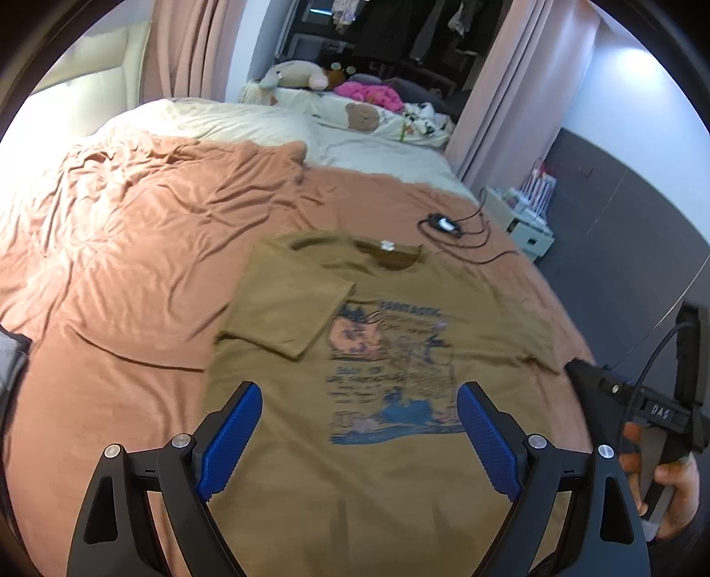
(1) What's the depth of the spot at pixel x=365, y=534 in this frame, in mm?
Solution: 215 mm.
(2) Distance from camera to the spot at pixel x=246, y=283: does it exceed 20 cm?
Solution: Yep.
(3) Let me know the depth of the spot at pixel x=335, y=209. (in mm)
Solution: 569 mm.
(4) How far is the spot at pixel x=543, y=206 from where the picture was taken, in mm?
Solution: 1408 mm.
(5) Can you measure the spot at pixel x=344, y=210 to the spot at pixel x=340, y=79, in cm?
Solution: 150.2 cm.
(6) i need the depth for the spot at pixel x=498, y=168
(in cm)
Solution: 141.2 cm.
